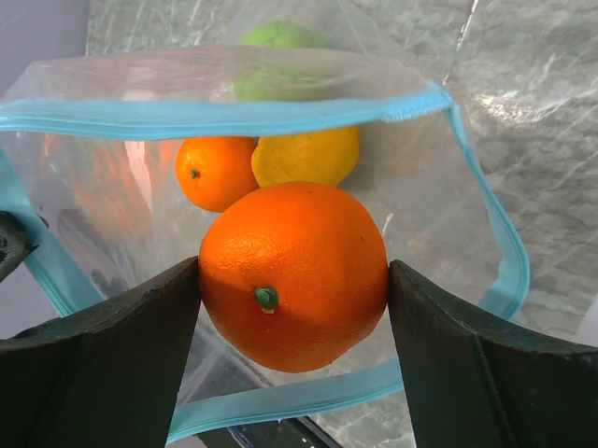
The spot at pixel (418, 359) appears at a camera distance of 11.2 cm.
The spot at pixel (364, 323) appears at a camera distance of 12.7 cm.
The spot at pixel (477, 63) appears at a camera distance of 22.8 cm.
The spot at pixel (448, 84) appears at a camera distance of 24.0 cm.
